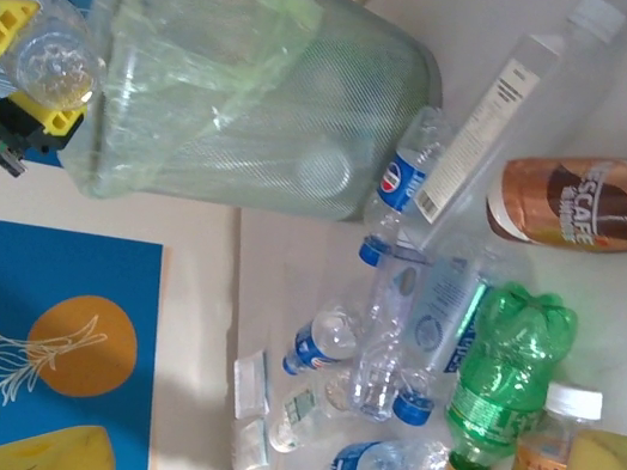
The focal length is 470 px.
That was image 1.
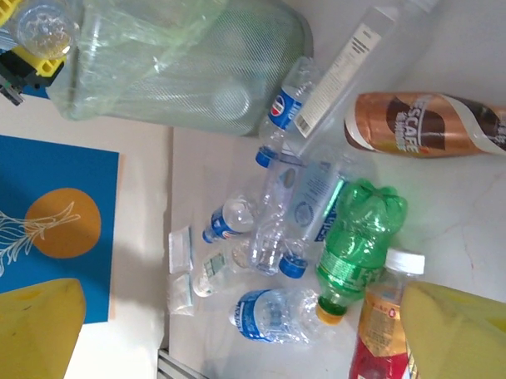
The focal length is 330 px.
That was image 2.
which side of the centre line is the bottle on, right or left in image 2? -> right
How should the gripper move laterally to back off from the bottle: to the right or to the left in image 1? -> left
